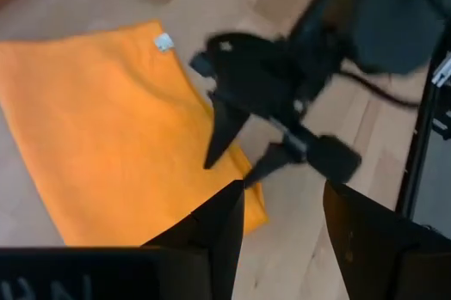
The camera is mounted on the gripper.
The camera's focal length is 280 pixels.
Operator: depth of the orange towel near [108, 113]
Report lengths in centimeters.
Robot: approx. 31.5 cm
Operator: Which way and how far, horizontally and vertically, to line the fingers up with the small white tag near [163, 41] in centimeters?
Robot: left: 13.7 cm, then up: 6.2 cm
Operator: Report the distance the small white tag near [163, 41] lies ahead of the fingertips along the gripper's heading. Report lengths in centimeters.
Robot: approx. 29.5 cm
